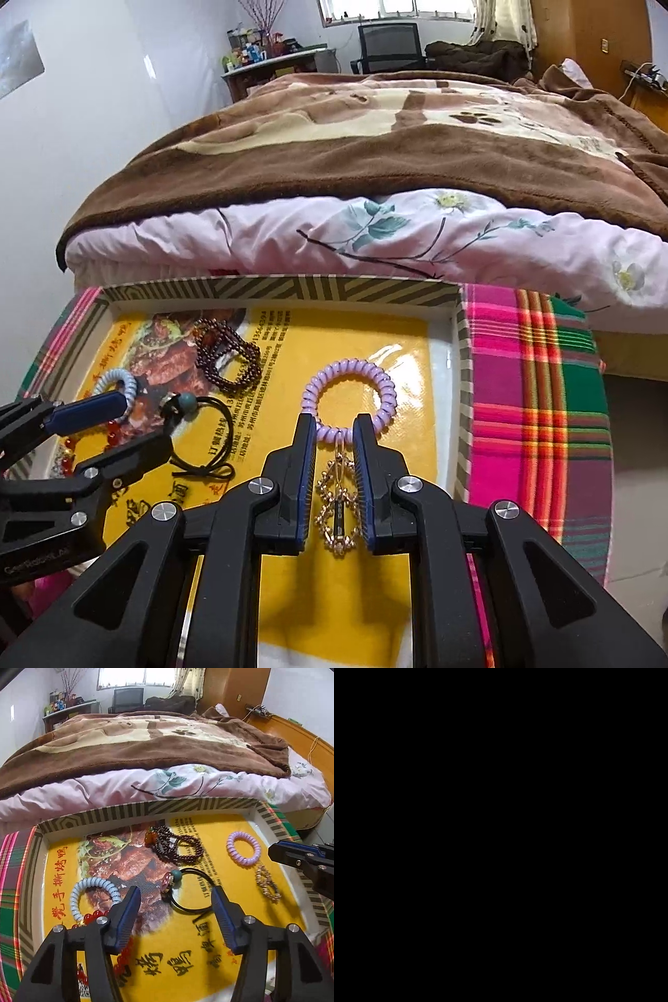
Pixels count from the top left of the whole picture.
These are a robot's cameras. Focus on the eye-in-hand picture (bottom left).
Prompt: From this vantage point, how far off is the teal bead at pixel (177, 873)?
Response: 15.0 cm.

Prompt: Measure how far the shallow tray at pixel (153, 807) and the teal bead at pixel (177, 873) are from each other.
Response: 8.8 cm.

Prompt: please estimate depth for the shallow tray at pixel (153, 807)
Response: 19.5 cm.

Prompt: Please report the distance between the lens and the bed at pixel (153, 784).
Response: 38.2 cm.

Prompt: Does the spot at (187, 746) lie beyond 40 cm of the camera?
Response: Yep.

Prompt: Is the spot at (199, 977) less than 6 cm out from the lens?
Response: Nope.

